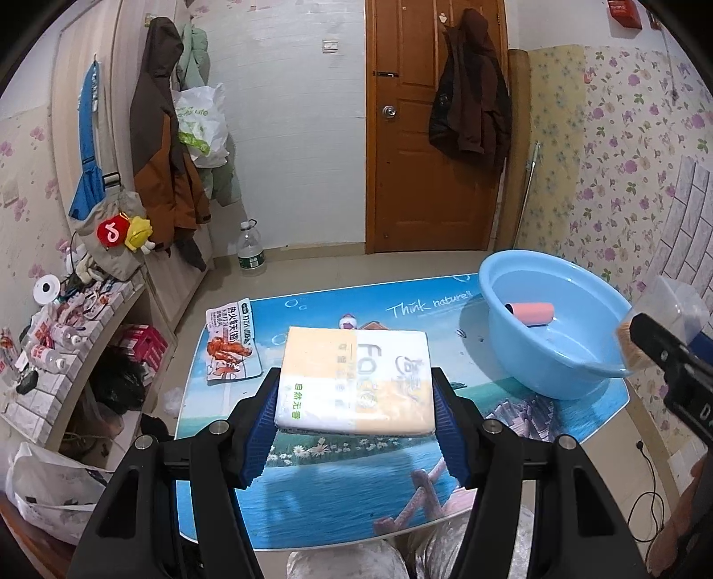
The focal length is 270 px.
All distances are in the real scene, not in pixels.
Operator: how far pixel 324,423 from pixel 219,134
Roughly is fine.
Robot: 46 inches.
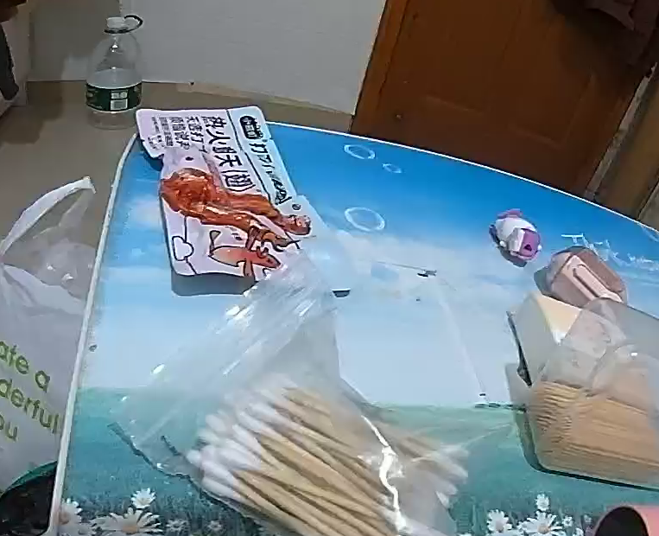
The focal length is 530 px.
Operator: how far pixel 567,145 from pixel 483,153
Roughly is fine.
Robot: 13 inches.
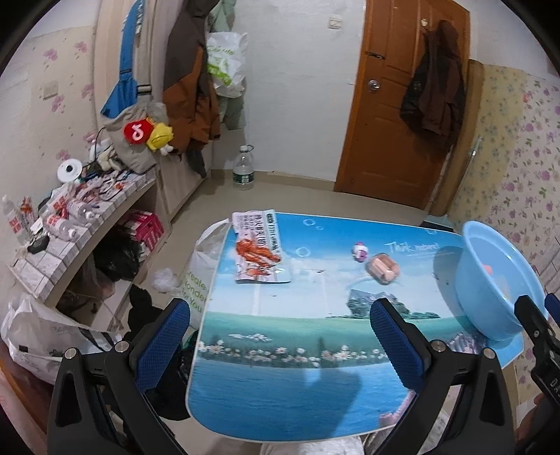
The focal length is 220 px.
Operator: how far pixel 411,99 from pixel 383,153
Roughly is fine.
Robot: 19 inches.
